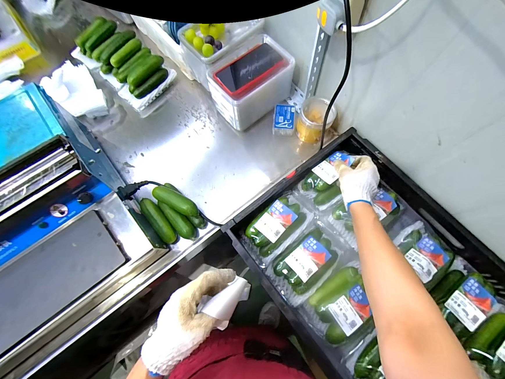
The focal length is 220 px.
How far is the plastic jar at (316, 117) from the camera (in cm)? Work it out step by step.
Opposite edges: (315, 96), (315, 143)
Real span: about 12.3 cm
Span in the image = 143 - 96 = 47 px
Distance from the camera = focal length * real span / span in the image = 220 * 12.3 / 47 = 57.6 cm
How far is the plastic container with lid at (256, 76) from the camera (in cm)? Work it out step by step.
Opposite edges: (217, 109), (289, 53)
Real span: about 24.9 cm
Span in the image = sqrt((289 - 217)^2 + (109 - 53)^2) = 91 px
Distance from the camera = focal length * real span / span in the image = 220 * 24.9 / 91 = 60.2 cm
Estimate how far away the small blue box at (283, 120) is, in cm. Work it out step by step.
Opposite edges: (283, 104), (283, 135)
Real span: about 8.7 cm
Span in the image = 135 - 104 = 31 px
Distance from the camera = focal length * real span / span in the image = 220 * 8.7 / 31 = 61.7 cm
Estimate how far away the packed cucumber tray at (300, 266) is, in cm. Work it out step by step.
Opposite edges: (276, 289), (331, 240)
Real span: about 15.4 cm
Span in the image = sqrt((331 - 276)^2 + (289 - 240)^2) = 74 px
Distance from the camera = focal length * real span / span in the image = 220 * 15.4 / 74 = 45.8 cm
